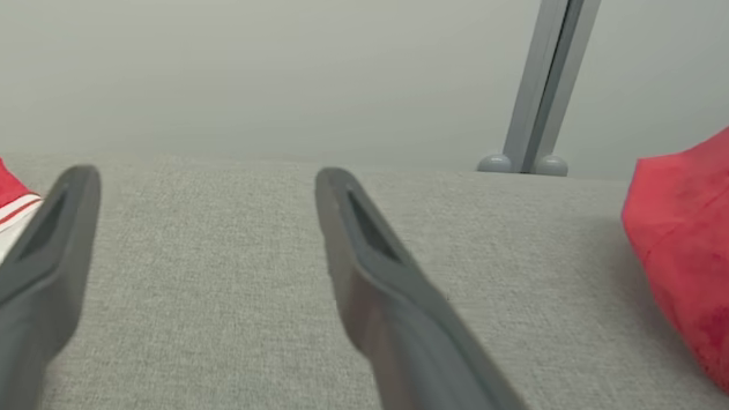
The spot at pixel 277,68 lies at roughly 26.6 inches from the camera.
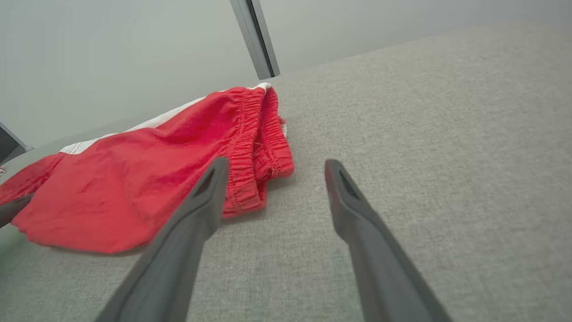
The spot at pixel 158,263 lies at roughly 2.4 inches from the camera.
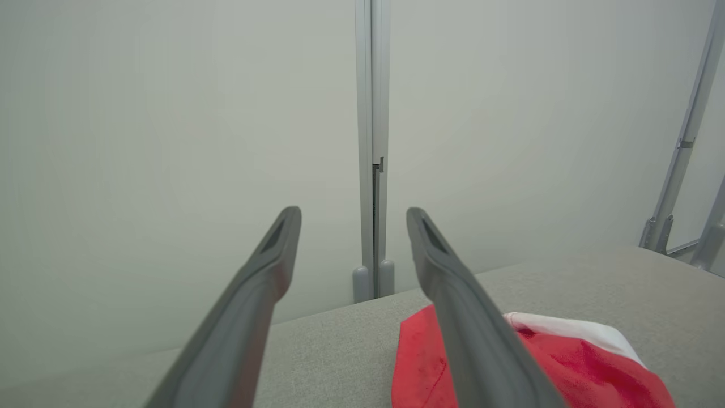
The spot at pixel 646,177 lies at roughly 33.9 inches from the camera.
